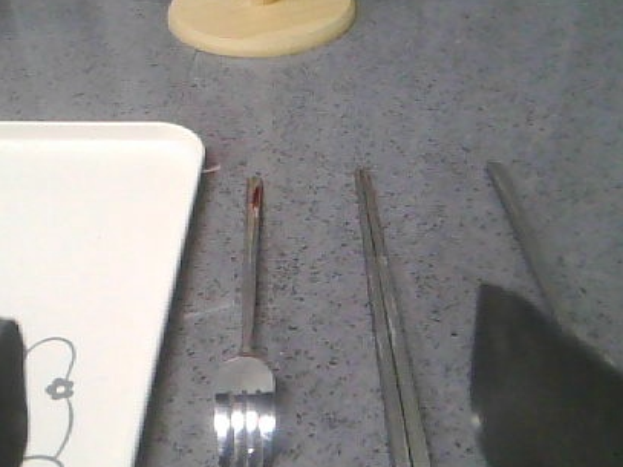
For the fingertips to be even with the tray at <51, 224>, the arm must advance 10.6in.
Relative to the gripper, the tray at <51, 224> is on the left.
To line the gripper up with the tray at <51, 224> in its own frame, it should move 4.2in to the left and 4.1in down.
